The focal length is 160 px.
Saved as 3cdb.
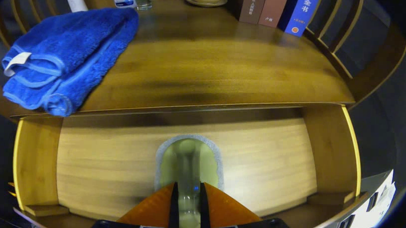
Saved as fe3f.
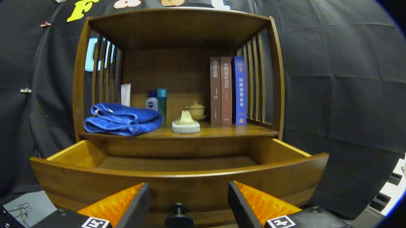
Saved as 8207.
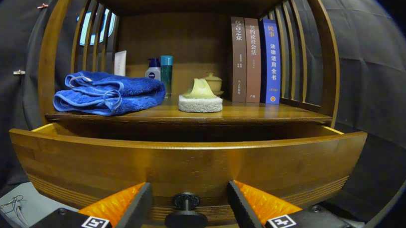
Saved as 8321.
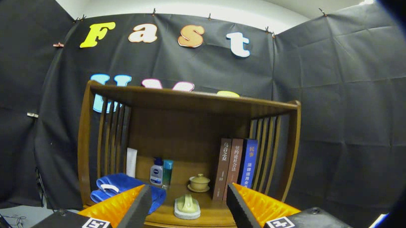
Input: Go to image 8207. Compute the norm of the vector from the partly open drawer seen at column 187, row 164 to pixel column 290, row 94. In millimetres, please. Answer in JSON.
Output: {"answer_mm": 365}
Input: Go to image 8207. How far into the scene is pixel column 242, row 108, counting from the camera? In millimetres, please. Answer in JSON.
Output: {"answer_mm": 311}
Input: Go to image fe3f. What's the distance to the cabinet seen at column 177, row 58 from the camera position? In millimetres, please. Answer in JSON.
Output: {"answer_mm": 687}
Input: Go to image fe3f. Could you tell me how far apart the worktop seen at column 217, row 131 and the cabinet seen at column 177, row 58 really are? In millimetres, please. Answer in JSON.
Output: {"answer_mm": 450}
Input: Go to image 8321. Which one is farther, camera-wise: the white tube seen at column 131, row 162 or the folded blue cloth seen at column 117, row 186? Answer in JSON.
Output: {"answer": "white tube"}
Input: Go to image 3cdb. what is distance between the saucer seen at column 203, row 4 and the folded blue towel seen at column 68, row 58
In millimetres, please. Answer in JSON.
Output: {"answer_mm": 274}
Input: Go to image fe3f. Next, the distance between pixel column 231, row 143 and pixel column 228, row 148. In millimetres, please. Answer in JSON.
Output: {"answer_mm": 22}
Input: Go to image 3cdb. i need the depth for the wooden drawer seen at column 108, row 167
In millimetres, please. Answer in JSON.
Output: {"answer_mm": 220}
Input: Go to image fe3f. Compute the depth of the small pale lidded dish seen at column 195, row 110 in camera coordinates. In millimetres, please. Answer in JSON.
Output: {"answer_mm": 623}
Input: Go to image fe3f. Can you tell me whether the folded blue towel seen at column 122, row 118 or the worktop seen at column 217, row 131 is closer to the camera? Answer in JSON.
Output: {"answer": "folded blue towel"}
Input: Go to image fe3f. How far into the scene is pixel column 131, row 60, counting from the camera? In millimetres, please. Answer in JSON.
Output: {"answer_mm": 661}
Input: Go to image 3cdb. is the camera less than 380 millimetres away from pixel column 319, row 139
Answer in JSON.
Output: {"answer": true}
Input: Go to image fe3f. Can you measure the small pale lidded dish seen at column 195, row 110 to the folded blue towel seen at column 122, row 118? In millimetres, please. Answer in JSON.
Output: {"answer_mm": 304}
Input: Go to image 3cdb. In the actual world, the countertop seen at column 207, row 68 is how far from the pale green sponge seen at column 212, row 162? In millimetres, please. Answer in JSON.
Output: {"answer_mm": 115}
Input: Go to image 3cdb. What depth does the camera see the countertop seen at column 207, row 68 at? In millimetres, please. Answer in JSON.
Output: {"answer_mm": 175}
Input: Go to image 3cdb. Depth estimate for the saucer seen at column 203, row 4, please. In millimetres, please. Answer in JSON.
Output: {"answer_mm": 255}
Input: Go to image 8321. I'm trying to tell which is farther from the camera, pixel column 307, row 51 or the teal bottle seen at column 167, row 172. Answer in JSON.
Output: {"answer": "pixel column 307, row 51"}
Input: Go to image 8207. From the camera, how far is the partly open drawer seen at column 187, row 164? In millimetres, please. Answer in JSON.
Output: {"answer_mm": 135}
